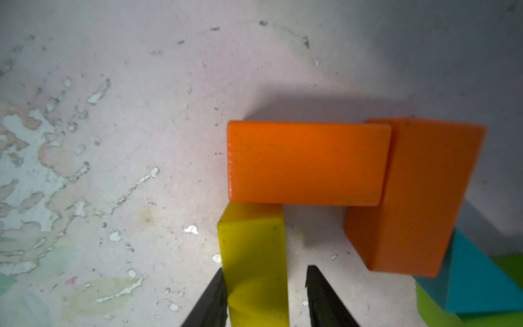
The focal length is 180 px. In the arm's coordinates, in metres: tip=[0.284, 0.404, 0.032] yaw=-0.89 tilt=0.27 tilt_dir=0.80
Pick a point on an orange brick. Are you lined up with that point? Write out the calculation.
Orange brick: pixel (306, 164)
Going straight down, the gripper lands at: (263, 272)
Offset right in the picture ≈ 0.016 m
Offset up in the picture ≈ 0.055 m
Picture right, in the arm's axes = (cos(yaw), sin(yaw)) = (cos(-0.89), sin(-0.89)) = (0.629, -0.777)
Picture up, in the arm's axes = (-sin(yaw), cos(yaw)) = (0.777, 0.629)
Move = offset right × picture right + offset up × picture up = 0.016 × (0.629, -0.777) + 0.055 × (0.777, 0.629) = (0.053, 0.022) m
New position = tip + move = (0.284, 0.404) + (0.053, 0.022) = (0.337, 0.426) m
Length of the move = √(0.053² + 0.022²) = 0.057 m
Lined up (within 0.02 m)? 0.057 ≥ 0.02, so no
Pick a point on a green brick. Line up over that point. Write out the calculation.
Green brick: pixel (433, 311)
Going straight down, the gripper lands at: (263, 272)
Offset right in the picture ≈ 0.094 m
Offset up in the picture ≈ -0.024 m
Picture right, in the arm's axes = (cos(yaw), sin(yaw)) = (cos(-0.89), sin(-0.89)) = (0.629, -0.777)
Picture up, in the arm's axes = (-sin(yaw), cos(yaw)) = (0.777, 0.629)
Move = offset right × picture right + offset up × picture up = 0.094 × (0.629, -0.777) + (-0.024) × (0.777, 0.629) = (0.040, -0.088) m
New position = tip + move = (0.284, 0.404) + (0.040, -0.088) = (0.324, 0.316) m
Length of the move = √(0.040² + (-0.088)²) = 0.097 m
Lined up before the move (within 0.02 m)? 0.097 ≥ 0.02, so no
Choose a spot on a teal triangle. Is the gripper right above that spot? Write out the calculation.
Teal triangle: pixel (475, 277)
Going straight down, the gripper lands at: (263, 272)
Offset right in the picture ≈ 0.091 m
Offset up in the picture ≈ 0.010 m, ignoring height (the point only appears below the landing spot because of the viewpoint)
Picture right, in the arm's axes = (cos(yaw), sin(yaw)) = (cos(-0.89), sin(-0.89)) = (0.629, -0.777)
Picture up, in the arm's axes = (-sin(yaw), cos(yaw)) = (0.777, 0.629)
Move = offset right × picture right + offset up × picture up = 0.091 × (0.629, -0.777) + 0.010 × (0.777, 0.629) = (0.065, -0.064) m
New position = tip + move = (0.284, 0.404) + (0.065, -0.064) = (0.349, 0.340) m
Length of the move = √(0.065² + (-0.064)²) = 0.091 m
Lined up (within 0.02 m)? 0.091 ≥ 0.02, so no
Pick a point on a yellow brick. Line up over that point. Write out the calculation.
Yellow brick: pixel (255, 255)
Going straight down, the gripper lands at: (263, 272)
Offset right in the picture ≈ -0.003 m
Offset up in the picture ≈ 0.020 m
Picture right, in the arm's axes = (cos(yaw), sin(yaw)) = (cos(-0.89), sin(-0.89)) = (0.629, -0.777)
Picture up, in the arm's axes = (-sin(yaw), cos(yaw)) = (0.777, 0.629)
Move = offset right × picture right + offset up × picture up = -0.003 × (0.629, -0.777) + 0.020 × (0.777, 0.629) = (0.014, 0.015) m
New position = tip + move = (0.284, 0.404) + (0.014, 0.015) = (0.298, 0.419) m
Length of the move = √(0.014² + 0.015²) = 0.021 m
Lined up before the move (within 0.02 m)? 0.021 ≥ 0.02, so no
